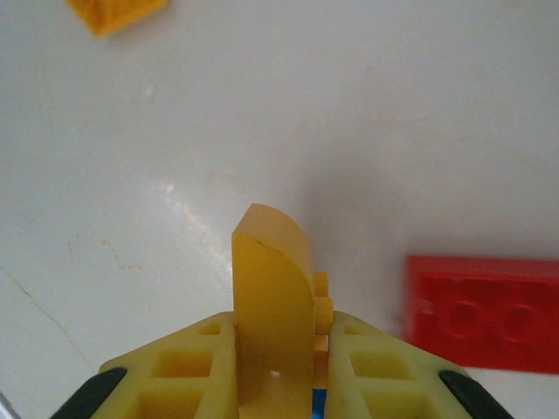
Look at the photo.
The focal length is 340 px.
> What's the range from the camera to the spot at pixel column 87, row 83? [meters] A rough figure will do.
0.14 meters
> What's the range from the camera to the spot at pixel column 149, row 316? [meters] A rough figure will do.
0.15 meters
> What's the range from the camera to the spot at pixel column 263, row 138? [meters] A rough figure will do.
0.13 meters
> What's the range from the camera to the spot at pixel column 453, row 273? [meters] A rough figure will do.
0.11 meters
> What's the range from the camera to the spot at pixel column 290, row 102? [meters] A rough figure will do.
0.13 meters
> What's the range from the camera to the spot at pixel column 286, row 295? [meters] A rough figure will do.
0.08 meters
